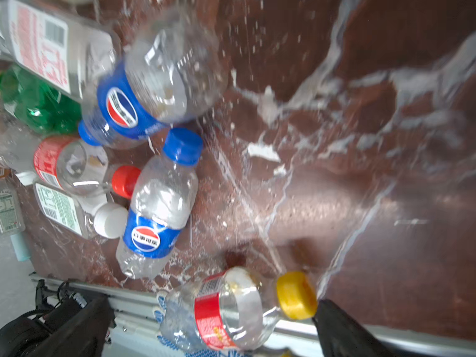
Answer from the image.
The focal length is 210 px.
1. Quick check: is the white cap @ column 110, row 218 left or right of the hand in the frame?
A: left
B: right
A
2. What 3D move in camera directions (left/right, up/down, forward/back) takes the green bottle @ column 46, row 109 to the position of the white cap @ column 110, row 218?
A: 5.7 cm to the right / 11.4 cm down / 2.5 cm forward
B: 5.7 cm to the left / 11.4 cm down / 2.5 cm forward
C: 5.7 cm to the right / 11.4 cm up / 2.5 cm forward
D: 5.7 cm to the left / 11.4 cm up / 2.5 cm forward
A
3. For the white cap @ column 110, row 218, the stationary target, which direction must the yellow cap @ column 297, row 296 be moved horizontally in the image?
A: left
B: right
A
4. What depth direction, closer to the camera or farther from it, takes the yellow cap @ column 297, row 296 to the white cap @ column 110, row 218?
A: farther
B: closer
A
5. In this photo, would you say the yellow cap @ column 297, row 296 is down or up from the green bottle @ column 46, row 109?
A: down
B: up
A
